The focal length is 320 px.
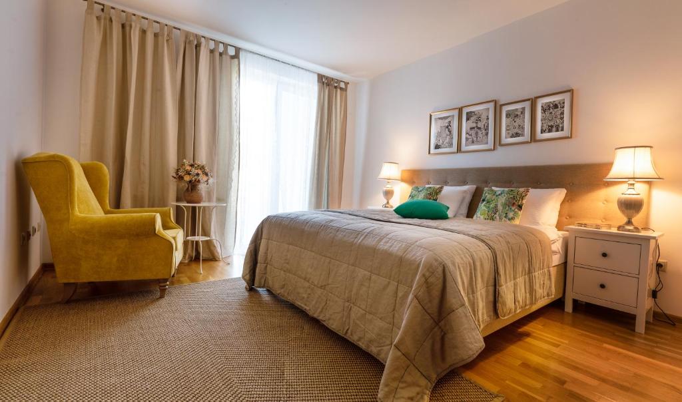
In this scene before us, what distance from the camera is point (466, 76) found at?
3631mm

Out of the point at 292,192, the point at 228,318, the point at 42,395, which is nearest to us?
the point at 42,395

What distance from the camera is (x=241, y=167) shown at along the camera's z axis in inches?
156

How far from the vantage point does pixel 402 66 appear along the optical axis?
441cm

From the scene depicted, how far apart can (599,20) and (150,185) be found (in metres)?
4.33

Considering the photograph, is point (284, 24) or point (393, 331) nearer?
point (393, 331)

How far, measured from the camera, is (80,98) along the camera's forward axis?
2.97 metres

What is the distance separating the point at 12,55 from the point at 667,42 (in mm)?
4344

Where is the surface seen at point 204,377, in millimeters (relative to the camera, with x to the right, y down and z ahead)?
(-612, 791, 1441)

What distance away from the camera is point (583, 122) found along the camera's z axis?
8.95ft

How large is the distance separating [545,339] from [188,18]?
13.7 ft

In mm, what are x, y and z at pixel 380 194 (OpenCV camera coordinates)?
(581, -103, 4727)

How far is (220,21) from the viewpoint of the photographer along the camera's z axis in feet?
11.0

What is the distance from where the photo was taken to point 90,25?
2.93m

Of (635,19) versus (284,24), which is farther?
(284,24)

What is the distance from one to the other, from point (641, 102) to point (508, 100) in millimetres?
1036

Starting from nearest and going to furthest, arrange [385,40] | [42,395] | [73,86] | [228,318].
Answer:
[42,395] → [228,318] → [73,86] → [385,40]

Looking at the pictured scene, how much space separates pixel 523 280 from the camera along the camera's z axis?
6.25ft

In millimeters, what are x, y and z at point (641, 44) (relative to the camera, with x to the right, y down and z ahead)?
(2263, -1183, 2430)

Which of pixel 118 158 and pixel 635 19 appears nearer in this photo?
pixel 635 19

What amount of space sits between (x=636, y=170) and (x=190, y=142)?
3889mm

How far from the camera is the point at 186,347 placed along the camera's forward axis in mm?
1696

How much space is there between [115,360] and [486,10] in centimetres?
381
